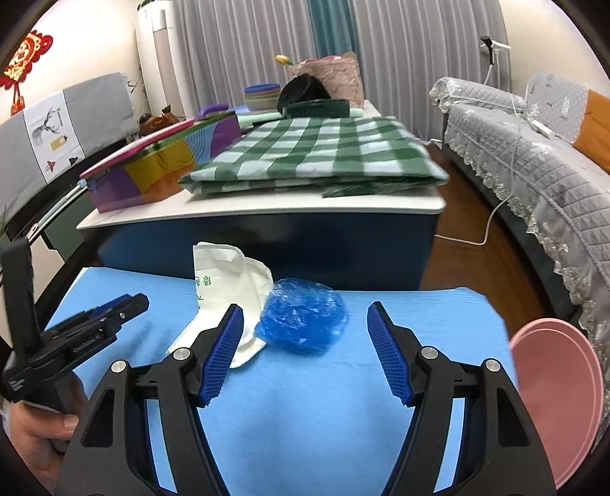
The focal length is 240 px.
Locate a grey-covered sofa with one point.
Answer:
(534, 160)

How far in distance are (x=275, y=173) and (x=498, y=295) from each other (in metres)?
0.70

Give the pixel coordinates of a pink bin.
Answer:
(561, 397)

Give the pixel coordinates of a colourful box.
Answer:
(160,164)

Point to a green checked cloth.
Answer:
[324, 153]

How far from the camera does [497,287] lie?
0.53 meters

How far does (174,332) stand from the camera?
0.741ft

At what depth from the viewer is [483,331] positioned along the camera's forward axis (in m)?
0.17

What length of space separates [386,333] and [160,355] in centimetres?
23.7

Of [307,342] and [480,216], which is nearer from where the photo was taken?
[307,342]

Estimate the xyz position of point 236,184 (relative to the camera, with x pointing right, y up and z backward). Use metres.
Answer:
(-0.066, 0.064, -0.215)

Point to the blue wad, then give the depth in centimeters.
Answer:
(303,319), 18.2 centimeters

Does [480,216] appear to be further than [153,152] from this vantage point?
Yes

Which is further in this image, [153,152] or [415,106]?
[415,106]

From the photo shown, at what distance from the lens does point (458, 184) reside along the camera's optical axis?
3.380ft

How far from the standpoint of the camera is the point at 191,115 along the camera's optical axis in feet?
5.14

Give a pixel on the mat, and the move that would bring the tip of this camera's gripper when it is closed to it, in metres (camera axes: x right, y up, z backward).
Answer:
(324, 401), offset (0.015, -0.084, -0.030)

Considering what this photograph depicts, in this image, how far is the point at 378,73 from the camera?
1411 mm

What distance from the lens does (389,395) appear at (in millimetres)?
153

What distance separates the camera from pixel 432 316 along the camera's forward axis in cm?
20.0

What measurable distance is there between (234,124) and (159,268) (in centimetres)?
28.7

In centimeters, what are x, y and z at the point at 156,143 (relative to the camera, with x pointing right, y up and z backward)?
(-18.5, 13.3, -22.6)

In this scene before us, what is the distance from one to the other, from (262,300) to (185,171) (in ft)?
0.68
